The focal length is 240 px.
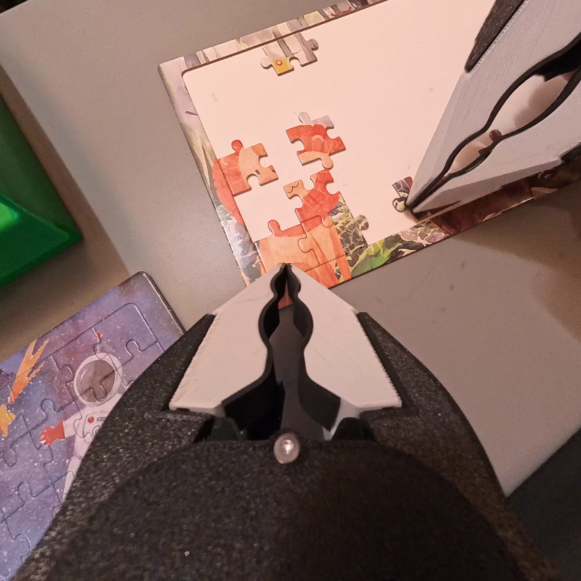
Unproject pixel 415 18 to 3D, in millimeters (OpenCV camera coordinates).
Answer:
(102, -222, 199)

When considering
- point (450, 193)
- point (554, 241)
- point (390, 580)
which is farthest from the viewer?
point (554, 241)

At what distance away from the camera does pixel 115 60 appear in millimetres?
196

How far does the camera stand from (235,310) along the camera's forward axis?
0.320ft

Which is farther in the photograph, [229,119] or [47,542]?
[229,119]

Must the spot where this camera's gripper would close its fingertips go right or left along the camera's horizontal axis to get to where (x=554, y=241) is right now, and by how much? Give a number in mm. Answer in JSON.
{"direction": "right", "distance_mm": 170}

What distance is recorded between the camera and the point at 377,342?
0.083m

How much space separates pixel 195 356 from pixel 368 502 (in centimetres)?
5.8

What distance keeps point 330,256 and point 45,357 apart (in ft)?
0.598

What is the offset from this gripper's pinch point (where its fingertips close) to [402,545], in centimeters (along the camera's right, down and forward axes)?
(1.8, 5.6, -11.3)

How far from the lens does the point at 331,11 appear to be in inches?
7.93

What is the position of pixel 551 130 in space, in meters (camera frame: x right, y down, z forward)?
(0.112, -0.069, 0.105)

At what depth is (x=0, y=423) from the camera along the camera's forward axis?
0.136 metres

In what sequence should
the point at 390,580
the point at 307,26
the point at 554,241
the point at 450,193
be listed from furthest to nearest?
the point at 307,26 > the point at 554,241 > the point at 450,193 > the point at 390,580

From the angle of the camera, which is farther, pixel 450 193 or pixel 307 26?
pixel 307 26

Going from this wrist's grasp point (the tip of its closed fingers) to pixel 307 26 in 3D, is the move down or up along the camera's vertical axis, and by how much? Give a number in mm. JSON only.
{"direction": "up", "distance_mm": 201}

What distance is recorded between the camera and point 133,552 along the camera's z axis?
3.9 centimetres

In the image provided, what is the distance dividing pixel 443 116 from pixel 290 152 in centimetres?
9.4

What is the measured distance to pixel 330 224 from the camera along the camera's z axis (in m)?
0.163

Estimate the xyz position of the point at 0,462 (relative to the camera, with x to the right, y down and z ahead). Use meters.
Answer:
(-0.157, 0.093, 0.132)

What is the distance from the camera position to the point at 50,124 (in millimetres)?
184

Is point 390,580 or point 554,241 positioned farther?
point 554,241

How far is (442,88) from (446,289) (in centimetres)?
15.6

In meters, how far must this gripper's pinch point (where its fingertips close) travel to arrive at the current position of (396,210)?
0.082

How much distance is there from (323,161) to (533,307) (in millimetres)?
163

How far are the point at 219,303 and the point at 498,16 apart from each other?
185 millimetres

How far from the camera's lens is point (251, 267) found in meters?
0.158
